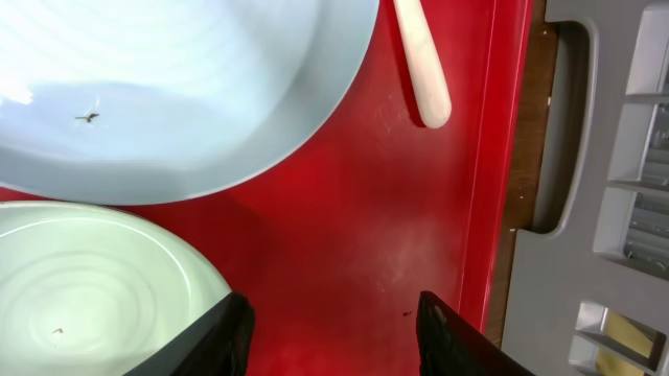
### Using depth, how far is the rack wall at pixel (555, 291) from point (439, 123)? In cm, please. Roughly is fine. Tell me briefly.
Roughly 17cm.

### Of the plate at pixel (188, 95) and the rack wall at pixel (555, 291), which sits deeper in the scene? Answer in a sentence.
I think the rack wall.

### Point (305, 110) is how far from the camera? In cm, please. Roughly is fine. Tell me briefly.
15cm.

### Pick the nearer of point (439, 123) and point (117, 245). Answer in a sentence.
Point (117, 245) is nearer the lens.

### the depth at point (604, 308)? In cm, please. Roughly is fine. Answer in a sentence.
It's 23cm away.

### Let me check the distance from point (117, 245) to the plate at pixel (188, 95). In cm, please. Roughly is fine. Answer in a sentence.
It's about 7cm.

